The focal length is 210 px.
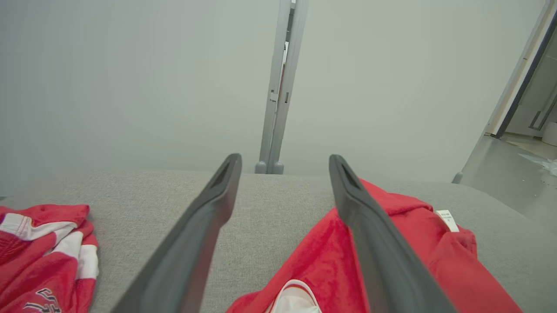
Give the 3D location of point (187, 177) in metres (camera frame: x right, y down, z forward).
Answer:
(-0.174, 0.053, 0.408)

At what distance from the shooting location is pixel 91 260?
207mm

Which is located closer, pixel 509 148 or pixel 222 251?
pixel 222 251

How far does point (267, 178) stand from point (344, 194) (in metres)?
0.382

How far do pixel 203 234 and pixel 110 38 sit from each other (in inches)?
27.96

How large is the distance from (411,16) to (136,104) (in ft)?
2.980

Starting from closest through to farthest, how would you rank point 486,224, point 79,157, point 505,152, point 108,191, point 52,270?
1. point 52,270
2. point 108,191
3. point 486,224
4. point 79,157
5. point 505,152

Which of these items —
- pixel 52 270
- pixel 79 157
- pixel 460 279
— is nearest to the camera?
pixel 52 270

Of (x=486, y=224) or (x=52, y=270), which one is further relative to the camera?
(x=486, y=224)

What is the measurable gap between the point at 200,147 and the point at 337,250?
0.579 metres

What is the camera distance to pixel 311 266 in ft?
0.778

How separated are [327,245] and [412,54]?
0.763 meters

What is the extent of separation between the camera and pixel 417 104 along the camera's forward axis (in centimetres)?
81.4

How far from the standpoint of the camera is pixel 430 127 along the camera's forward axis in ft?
2.872

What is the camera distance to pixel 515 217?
1.530 ft

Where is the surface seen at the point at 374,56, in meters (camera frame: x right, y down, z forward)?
(0.320, -0.312, 0.704)

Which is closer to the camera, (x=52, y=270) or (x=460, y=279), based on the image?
(x=52, y=270)

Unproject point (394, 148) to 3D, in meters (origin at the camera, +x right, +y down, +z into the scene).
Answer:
(0.486, -0.005, 0.882)

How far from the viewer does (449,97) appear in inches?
32.80

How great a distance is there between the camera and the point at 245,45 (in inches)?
24.28

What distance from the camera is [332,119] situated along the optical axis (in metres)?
0.769

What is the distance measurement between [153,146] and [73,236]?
513mm

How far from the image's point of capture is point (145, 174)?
0.398 m
